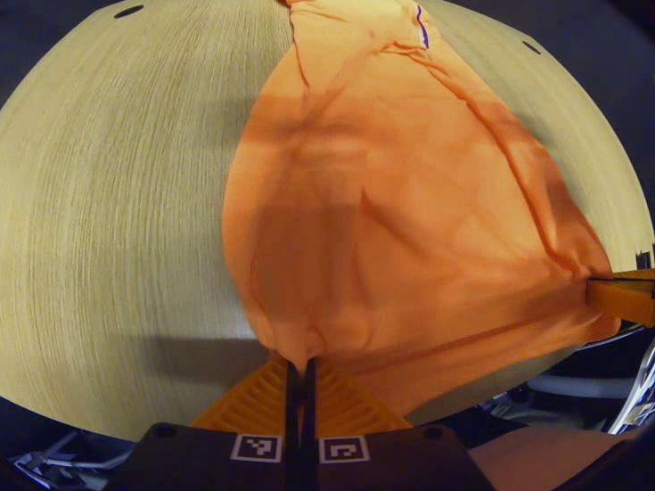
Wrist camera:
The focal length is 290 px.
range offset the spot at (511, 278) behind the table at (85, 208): 0.04 m
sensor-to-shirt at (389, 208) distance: 0.19 m
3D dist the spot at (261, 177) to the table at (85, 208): 0.14 m
